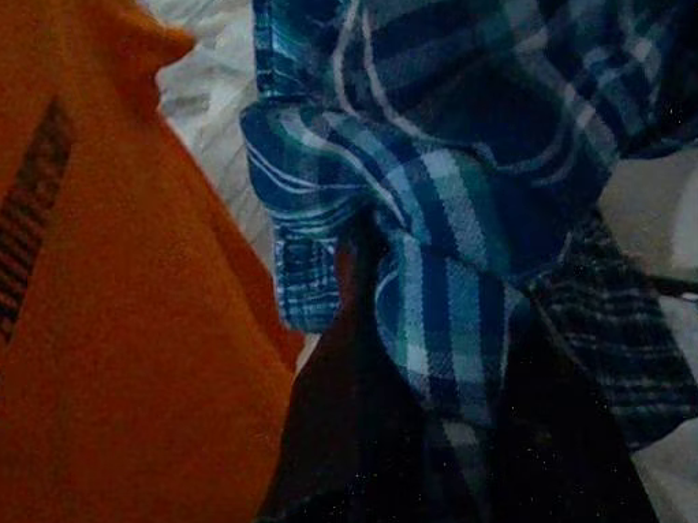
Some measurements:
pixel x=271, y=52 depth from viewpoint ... 0.115 m
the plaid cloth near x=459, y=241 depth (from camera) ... 0.057 m
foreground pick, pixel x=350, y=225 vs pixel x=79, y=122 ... pixel x=350, y=225
